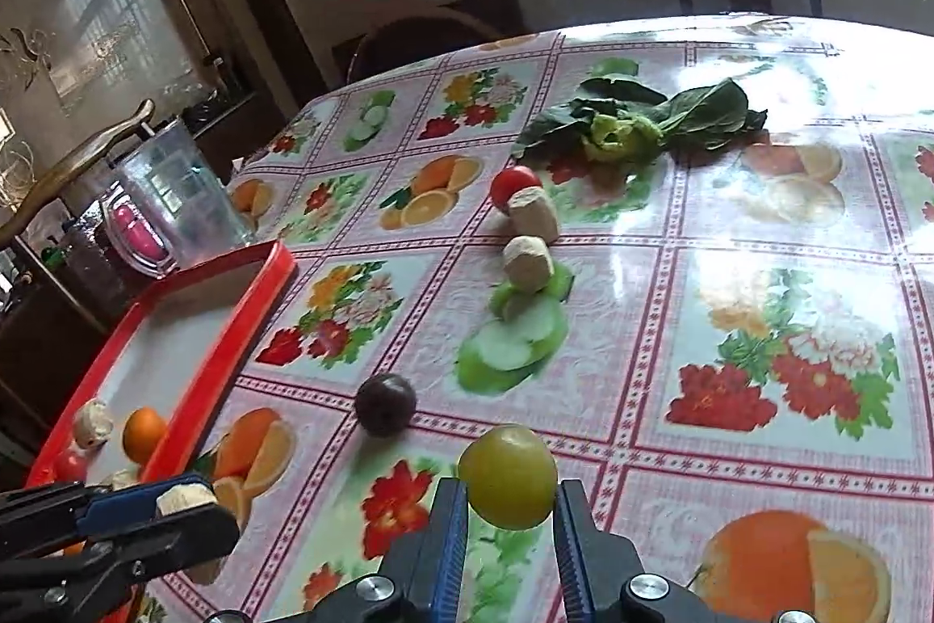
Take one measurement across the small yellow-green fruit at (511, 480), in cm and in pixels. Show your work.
Actual span ≈ 2.7 cm
Endpoints: (487, 432), (534, 527)
Span in pixels = √((534 − 487)² + (527 − 432)²) = 106 px
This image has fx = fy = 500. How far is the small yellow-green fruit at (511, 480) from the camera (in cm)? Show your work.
Distance = focal length × actual span / span in pixels = 500 × 2.7 / 106 = 12.7 cm
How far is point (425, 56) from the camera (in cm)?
150.7
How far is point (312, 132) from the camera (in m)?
0.477
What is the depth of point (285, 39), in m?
1.413
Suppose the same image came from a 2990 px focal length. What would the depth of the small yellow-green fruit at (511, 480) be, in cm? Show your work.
Distance = focal length × actual span / span in pixels = 2990 × 2.7 / 106 = 76.2 cm
